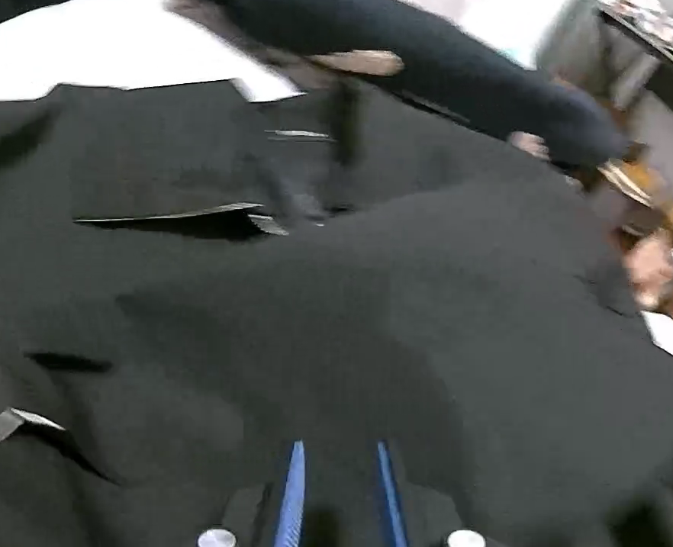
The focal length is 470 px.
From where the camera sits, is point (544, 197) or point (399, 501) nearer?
point (399, 501)

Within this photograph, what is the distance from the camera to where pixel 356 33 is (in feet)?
1.291

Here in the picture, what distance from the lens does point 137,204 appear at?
232 millimetres

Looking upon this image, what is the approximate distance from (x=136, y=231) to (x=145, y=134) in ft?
0.236

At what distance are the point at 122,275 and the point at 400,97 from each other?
12.97 inches

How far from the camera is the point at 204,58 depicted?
394mm

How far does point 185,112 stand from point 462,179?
192mm

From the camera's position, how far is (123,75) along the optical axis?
327 mm

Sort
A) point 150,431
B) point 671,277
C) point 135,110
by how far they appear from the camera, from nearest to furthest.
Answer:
point 150,431
point 135,110
point 671,277

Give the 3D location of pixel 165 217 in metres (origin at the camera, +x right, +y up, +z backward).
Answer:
(-0.089, 0.031, -0.236)

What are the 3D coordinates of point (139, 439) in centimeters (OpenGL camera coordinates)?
(-7.0, -5.7, -14.9)

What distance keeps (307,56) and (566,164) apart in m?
0.302

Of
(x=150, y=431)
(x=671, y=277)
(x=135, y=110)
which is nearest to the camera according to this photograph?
(x=150, y=431)

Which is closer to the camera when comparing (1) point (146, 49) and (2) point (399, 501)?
(2) point (399, 501)

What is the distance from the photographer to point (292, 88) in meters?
0.421

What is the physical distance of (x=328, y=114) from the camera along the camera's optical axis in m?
0.392

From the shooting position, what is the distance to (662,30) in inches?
51.64

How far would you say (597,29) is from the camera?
1.517m

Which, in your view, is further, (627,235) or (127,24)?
(627,235)

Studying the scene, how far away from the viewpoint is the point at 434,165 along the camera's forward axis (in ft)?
1.066

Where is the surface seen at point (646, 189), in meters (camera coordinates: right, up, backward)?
(1.157, 0.363, -1.481)

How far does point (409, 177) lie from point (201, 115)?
14.5cm

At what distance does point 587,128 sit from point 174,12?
476 millimetres
